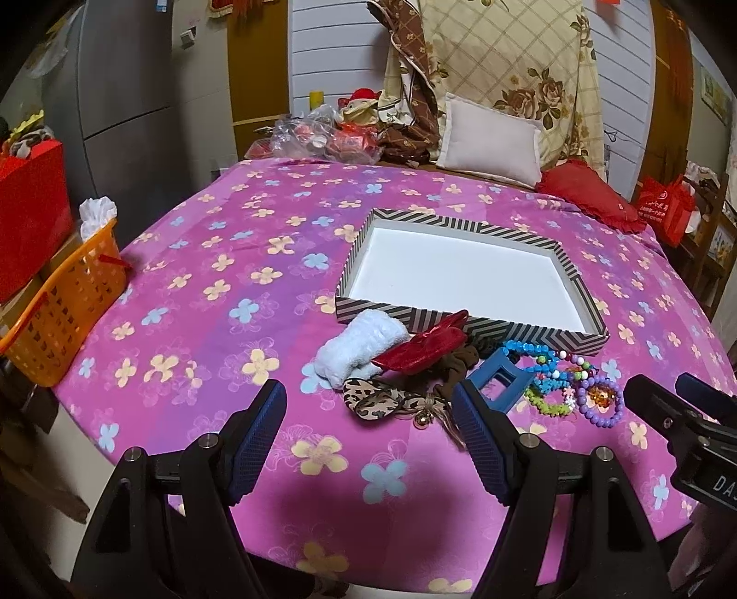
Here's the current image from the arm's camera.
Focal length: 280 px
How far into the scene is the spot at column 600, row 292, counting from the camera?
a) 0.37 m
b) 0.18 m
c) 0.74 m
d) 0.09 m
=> a)
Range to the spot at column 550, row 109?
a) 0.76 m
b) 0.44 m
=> a)
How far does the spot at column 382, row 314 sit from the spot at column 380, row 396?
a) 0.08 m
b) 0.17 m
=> a)
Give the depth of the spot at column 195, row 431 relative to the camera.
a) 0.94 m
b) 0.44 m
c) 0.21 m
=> c)
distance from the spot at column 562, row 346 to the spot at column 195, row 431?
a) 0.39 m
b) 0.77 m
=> a)
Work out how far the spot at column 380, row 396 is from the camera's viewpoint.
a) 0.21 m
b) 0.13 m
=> a)
